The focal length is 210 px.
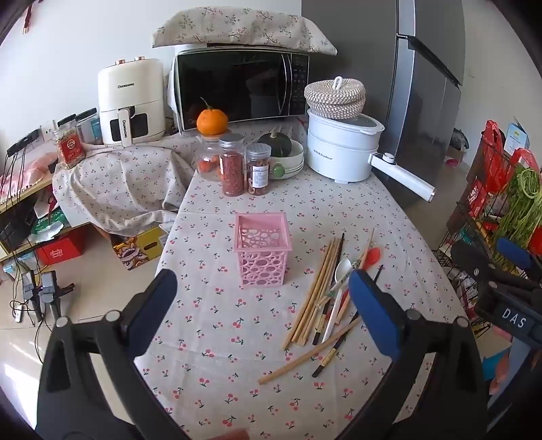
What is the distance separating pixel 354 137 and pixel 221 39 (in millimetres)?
450

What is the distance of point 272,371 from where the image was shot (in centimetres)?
21.8

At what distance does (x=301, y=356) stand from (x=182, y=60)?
703mm

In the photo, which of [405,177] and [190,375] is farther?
[405,177]

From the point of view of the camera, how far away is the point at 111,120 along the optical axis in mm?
476

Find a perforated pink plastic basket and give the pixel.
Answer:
[262, 248]

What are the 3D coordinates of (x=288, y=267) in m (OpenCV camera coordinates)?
(0.047, 0.097, 0.359)

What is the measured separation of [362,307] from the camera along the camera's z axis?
88 millimetres

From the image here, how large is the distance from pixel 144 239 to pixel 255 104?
60.3 cm

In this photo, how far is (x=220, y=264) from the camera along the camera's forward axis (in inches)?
14.24

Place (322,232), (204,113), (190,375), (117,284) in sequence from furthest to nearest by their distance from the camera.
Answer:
1. (117,284)
2. (204,113)
3. (322,232)
4. (190,375)

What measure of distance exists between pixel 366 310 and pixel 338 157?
19.80 inches

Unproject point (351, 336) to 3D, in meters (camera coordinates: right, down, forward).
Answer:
(0.135, 0.186, 0.252)

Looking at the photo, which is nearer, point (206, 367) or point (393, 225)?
point (206, 367)

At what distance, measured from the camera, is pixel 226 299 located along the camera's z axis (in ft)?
1.013

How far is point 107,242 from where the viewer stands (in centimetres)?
77.1

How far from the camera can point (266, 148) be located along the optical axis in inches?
18.34

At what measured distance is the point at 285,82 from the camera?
603 millimetres
